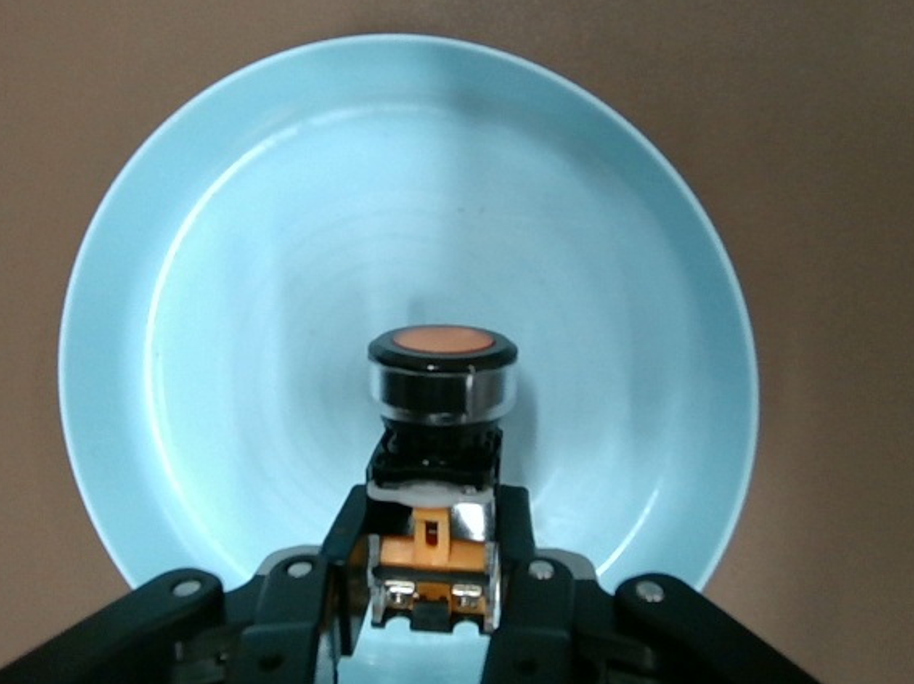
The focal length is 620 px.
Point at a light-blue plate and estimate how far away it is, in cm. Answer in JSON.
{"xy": [359, 188], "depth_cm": 17.2}
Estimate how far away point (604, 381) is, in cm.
17.0
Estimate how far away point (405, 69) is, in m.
0.16
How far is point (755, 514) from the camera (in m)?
0.17
